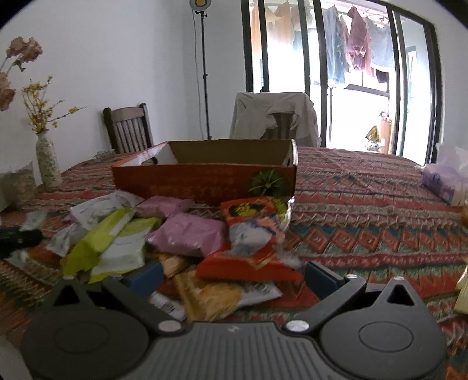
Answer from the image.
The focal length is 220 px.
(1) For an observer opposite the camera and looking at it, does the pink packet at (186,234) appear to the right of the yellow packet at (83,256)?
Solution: No.
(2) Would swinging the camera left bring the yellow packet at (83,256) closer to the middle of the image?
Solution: Yes.
